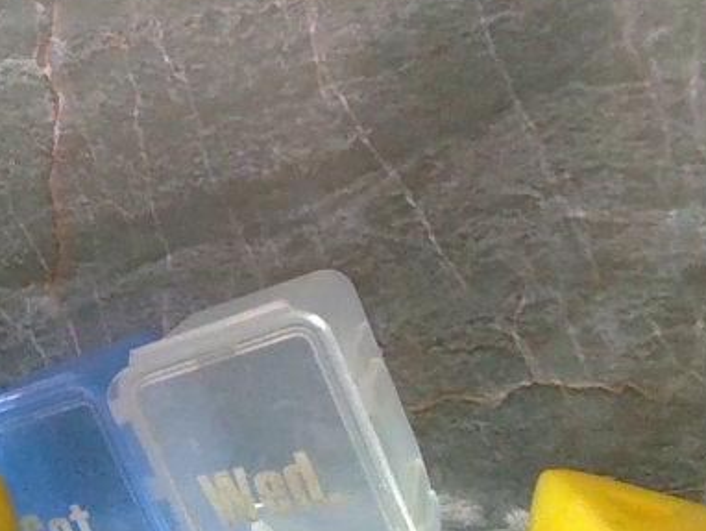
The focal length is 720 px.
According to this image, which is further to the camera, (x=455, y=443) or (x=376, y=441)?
(x=455, y=443)

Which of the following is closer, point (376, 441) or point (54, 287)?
point (376, 441)

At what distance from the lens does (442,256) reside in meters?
0.096

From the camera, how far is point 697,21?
3.35 inches

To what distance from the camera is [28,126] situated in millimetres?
100

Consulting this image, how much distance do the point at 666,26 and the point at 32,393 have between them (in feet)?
0.284

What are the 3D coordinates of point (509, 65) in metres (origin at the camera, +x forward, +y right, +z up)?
(0.089, 0.019, 0.024)

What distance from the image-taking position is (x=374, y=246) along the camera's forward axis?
9.7cm

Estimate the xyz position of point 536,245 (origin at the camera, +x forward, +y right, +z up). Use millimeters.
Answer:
(94, 23, 3)

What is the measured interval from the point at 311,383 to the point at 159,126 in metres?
0.042

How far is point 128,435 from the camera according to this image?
0.273ft

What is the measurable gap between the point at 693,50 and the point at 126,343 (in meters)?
0.078

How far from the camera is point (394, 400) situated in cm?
9.6

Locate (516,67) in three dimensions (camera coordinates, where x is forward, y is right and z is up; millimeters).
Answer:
(89, 19, 24)

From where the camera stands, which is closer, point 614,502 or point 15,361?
point 614,502

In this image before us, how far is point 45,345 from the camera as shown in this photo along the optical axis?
108 millimetres

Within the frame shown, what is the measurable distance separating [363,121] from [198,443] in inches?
1.75

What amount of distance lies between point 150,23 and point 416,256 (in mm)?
47

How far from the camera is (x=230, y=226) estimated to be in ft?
0.325

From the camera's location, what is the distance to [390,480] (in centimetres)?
8.2
